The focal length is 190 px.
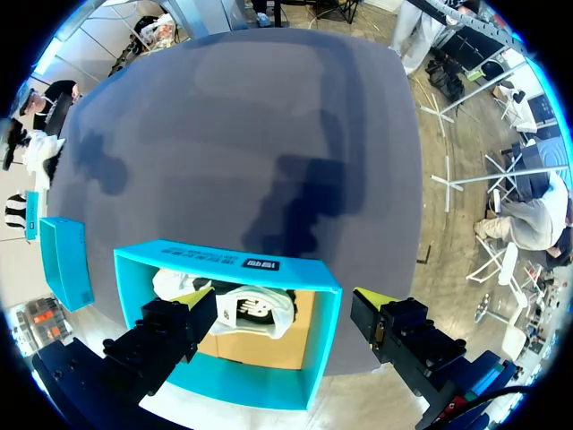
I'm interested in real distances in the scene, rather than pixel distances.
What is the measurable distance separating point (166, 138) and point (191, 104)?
0.332 feet

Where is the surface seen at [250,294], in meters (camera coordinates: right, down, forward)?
(-0.054, 0.117, 0.277)

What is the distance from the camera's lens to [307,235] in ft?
1.179

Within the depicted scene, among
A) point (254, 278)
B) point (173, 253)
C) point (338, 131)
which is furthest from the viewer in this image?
point (338, 131)

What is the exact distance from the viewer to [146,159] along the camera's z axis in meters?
0.362

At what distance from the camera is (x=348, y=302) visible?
0.361 metres

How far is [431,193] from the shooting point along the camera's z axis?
1.118m

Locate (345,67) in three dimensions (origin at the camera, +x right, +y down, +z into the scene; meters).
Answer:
(0.152, -0.383, 0.346)

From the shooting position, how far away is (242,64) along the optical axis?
0.351 meters

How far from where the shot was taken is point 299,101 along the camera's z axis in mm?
352

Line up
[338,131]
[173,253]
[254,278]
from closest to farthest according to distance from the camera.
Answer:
[254,278] < [173,253] < [338,131]

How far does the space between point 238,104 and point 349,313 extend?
1.702 ft

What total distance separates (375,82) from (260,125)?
0.318 metres

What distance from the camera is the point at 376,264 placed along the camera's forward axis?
35.9cm

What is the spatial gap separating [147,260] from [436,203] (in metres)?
1.655

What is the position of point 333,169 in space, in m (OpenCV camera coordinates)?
(0.095, -0.098, 0.356)

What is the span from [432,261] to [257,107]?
5.122 feet

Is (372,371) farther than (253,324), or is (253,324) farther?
(372,371)

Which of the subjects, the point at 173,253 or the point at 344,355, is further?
the point at 344,355

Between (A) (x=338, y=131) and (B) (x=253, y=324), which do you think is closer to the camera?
(B) (x=253, y=324)

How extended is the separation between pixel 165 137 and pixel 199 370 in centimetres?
56.0

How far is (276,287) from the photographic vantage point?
22.1cm

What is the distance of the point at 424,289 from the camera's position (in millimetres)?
1140
